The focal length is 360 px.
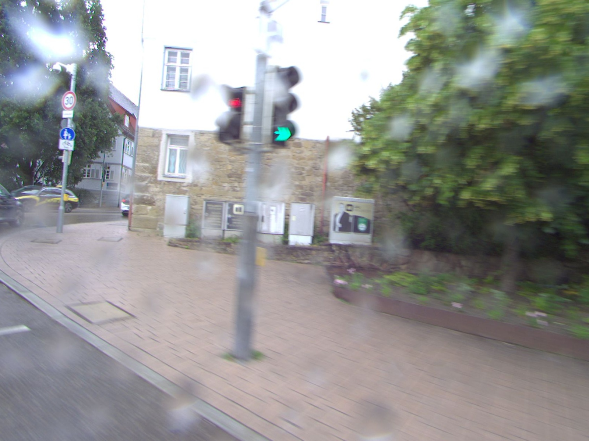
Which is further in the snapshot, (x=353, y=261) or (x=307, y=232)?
(x=307, y=232)

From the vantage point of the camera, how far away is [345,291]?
6.57 m

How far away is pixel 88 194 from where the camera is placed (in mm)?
33349

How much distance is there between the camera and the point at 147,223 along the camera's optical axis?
13.3 m

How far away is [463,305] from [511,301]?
0.81 m

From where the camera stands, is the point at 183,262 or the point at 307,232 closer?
the point at 183,262

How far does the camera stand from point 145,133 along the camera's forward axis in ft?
43.9

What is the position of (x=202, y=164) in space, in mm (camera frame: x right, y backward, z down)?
(-3340, -13353, -1955)

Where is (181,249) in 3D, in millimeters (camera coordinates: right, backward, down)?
(-3369, -10902, 833)

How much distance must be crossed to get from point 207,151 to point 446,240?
874 cm

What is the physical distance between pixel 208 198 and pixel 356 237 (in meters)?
5.53

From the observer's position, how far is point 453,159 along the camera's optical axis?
6.84 meters

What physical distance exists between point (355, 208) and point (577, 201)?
6998 mm

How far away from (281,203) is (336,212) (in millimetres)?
1940

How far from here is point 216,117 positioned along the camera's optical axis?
362 cm

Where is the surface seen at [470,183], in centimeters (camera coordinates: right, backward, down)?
(292, -599, -58)

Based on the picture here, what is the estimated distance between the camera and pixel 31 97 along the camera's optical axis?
2630cm

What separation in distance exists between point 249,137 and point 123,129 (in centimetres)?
3812

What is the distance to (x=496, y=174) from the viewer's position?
17.9ft

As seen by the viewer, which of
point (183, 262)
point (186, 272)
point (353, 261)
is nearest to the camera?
point (186, 272)

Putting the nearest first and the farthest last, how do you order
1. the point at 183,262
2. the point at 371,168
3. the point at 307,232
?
the point at 371,168, the point at 183,262, the point at 307,232

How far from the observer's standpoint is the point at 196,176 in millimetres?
13394
